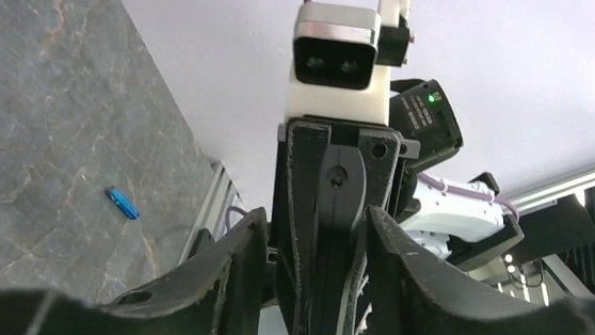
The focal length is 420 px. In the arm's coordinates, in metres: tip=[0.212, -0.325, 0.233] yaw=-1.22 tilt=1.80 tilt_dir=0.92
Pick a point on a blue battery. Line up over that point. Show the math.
Blue battery: at (122, 202)
Spot straight below the gripper: (315, 217)
Gap right in the picture ≈ 0.002 m
Gap up in the picture ≈ 0.260 m
Picture right, in the arm's axes = (cos(yaw), sin(yaw)) = (cos(-1.22), sin(-1.22)) = (0.344, -0.939)
Picture up, in the arm's axes = (-sin(yaw), cos(yaw)) = (0.939, 0.344)
Move = gap right * picture right + gap up * picture up = 0.002 * (0.344, -0.939) + 0.260 * (0.939, 0.344) = (0.245, 0.088) m
Target = tip + move = (0.212, -0.325) + (0.245, 0.088) = (0.457, -0.237) m
Distance to move = sqrt(0.245^2 + 0.088^2) = 0.260 m
Lined up already (within 0.02 m)? 0.260 >= 0.02, so no
